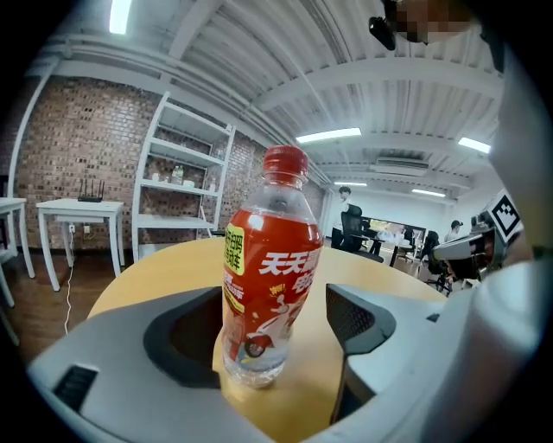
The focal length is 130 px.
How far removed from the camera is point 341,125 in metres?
2.245

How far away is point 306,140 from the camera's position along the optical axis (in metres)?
2.249

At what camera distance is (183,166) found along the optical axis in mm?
1648

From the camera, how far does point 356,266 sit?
20.26 inches

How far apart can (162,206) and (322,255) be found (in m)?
2.100

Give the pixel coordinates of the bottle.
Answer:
(269, 269)

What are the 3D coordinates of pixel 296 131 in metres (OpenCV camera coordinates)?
(0.515, -2.206, 2.823)

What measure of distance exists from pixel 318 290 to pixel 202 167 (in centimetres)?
224.0

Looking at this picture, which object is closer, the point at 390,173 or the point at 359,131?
the point at 359,131

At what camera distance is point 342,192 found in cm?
248.5

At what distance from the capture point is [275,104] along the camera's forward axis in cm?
174.6

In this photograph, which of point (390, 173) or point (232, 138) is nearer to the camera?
point (232, 138)

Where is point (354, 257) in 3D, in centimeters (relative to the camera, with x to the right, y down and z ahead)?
(43.4, 19.9, 64.5)

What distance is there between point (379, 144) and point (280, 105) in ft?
7.125

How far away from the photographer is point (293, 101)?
6.170 feet

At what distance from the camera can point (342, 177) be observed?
5.050 m

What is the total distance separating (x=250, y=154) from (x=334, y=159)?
2959mm

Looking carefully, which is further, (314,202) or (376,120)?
(314,202)
